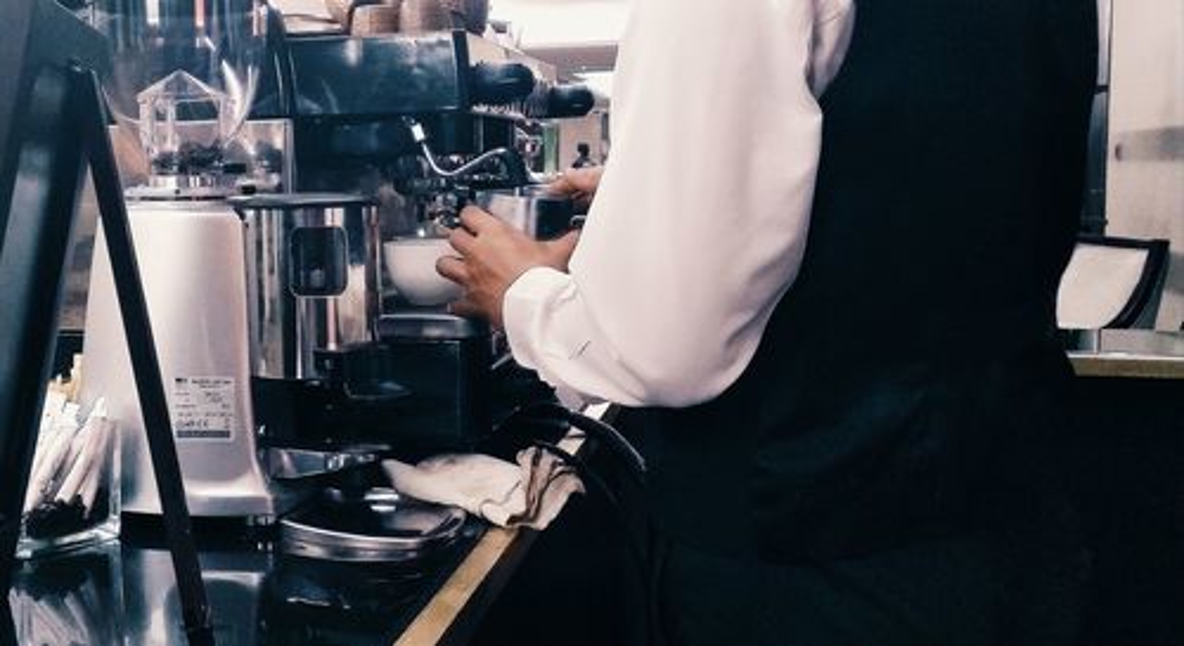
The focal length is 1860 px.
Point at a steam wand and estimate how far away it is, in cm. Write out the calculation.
Pixel: (474, 164)
Endpoints: (403, 124), (529, 176)
Apparent size = sqrt((529 - 403)^2 + (176 - 124)^2) = 136 px
True size: about 16.9 cm
Distance from the camera = focal length * true size / apparent size = 1860 * 16.9 / 136 = 231.1 cm
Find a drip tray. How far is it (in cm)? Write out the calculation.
Pixel: (370, 528)
Endpoints: (280, 531), (462, 526)
Apparent size = sqrt((462 - 280)^2 + (531 - 526)^2) = 182 px
True size: about 18.7 cm
Distance from the camera = focal length * true size / apparent size = 1860 * 18.7 / 182 = 191.1 cm
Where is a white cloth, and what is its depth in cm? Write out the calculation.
Pixel: (491, 486)
Endpoints: (387, 474), (581, 491)
Apparent size = sqrt((581 - 387)^2 + (491 - 474)^2) = 195 px
True size: about 21.1 cm
Distance from the camera = focal length * true size / apparent size = 1860 * 21.1 / 195 = 201.3 cm
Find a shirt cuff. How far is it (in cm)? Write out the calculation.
Pixel: (531, 311)
Endpoints: (517, 360), (545, 268)
Apparent size = sqrt((545 - 517)^2 + (360 - 268)^2) = 96 px
True size: about 9.7 cm
Distance from the camera = focal length * true size / apparent size = 1860 * 9.7 / 96 = 187.9 cm
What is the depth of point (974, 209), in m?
1.712
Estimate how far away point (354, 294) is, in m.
1.985
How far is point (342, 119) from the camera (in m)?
2.275
